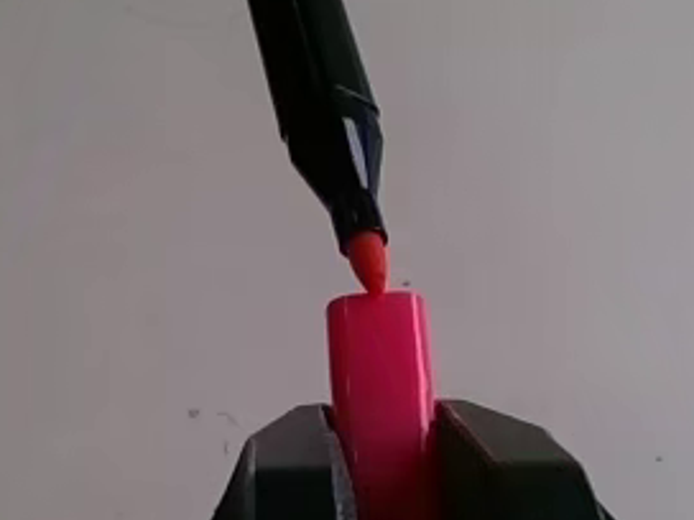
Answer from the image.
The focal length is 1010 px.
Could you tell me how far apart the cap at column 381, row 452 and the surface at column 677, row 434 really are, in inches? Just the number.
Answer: 5.8
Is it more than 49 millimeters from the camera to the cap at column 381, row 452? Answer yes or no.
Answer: Yes.
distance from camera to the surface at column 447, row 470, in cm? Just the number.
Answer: 9.2
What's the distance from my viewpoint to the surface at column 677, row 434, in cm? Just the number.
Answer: 22.3
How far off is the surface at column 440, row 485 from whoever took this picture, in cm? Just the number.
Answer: 9.4
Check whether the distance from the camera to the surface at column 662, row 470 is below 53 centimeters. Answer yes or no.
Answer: Yes.
